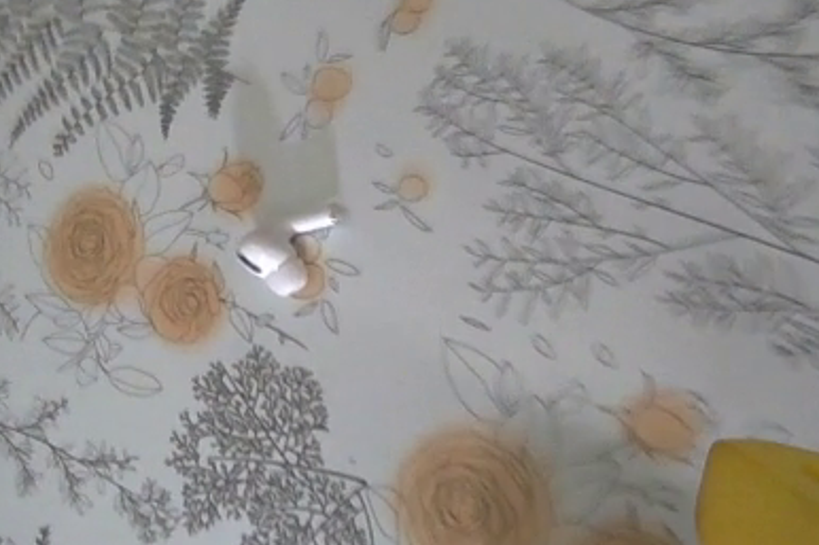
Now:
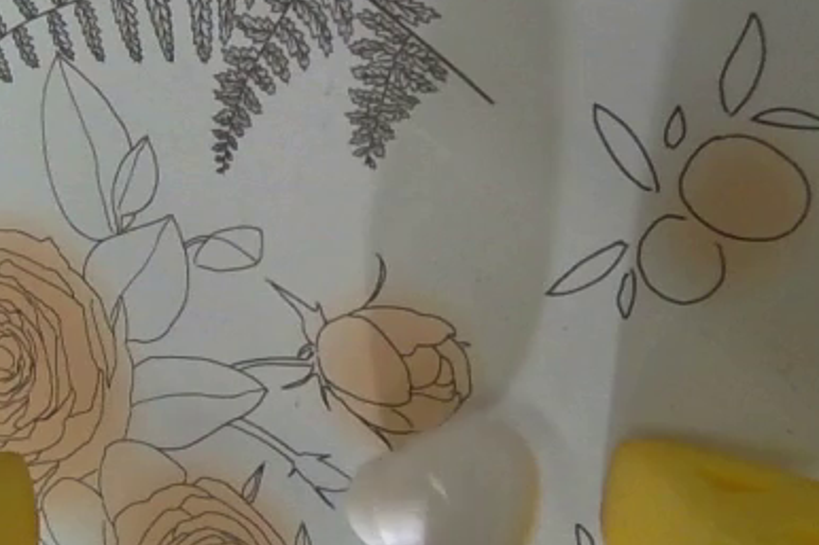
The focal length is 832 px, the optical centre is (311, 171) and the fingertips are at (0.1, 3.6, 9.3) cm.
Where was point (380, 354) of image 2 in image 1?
[230, 183]
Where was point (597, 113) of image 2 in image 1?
[282, 75]
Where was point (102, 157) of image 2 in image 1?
[122, 149]
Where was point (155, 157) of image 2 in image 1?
[141, 142]
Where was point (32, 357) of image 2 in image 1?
[102, 237]
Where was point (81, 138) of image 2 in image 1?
[113, 145]
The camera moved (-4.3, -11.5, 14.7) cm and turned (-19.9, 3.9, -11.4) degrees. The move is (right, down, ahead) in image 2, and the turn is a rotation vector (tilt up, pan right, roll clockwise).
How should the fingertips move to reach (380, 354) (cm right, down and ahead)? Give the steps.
Same point in image 1: (230, 183)
Lens distortion: small
Without the rotation = (230, 183) rotated by (19.9, -3.9, 11.4) degrees = (195, -140)
Disparity in y = -140 - 354 = -494 px
Pixels from centre = -140 - 171 = -311 px
Depth = (focal length * move down - pixels from centre * move ahead) / disparity = (832 * (-11.5) - (-311) * 14.7) / (-494) = (-9568 - (-4571.7)) / (-494) = -4996.3 / (-494) = 10.1 cm
Right of the camera = (x - centre x) * depth / focal length = (380 - 311) * 10.1 / 832 = 0.8 cm
Down from the camera = (y - centre y) * depth / focal length = (354 - 171) * 10.1 / 832 = 2.2 cm
From the fingertips = (right, down, depth) - fingertips = (0.8, 2.2, 10.1) - (0.1, 3.6, 9.3) = (0.7, -1.4, 0.8) cm
Would closing now pinch that exact spot? maybe
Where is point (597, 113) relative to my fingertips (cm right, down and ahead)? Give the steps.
Same point in image 1: (282, 75)
Lens distortion: small
Without the rotation = (282, 75) rotated by (19.9, -3.9, 11.4) degrees = (272, -253)
Disparity in y = -253 - 113 = -366 px
Pixels from centre = -253 - 171 = -424 px
Depth = (focal length * move down - pixels from centre * move ahead) / disparity = (832 * (-11.5) - (-424) * 14.7) / (-366) = (-9568 - (-6232.8)) / (-366) = -3335.2 / (-366) = 9.1 cm
Right of the camera = (x - centre x) * depth / focal length = (597 - 311) * 9.1 / 832 = 3.1 cm
Down from the camera = (y - centre y) * depth / focal length = (113 - 171) * 9.1 / 832 = -0.6 cm
From the fingertips = (right, down, depth) - fingertips = (3.1, -0.6, 9.1) - (0.1, 3.6, 9.3) = (3.0, -4.2, -0.2) cm
Would closing now pinch that exact spot? no
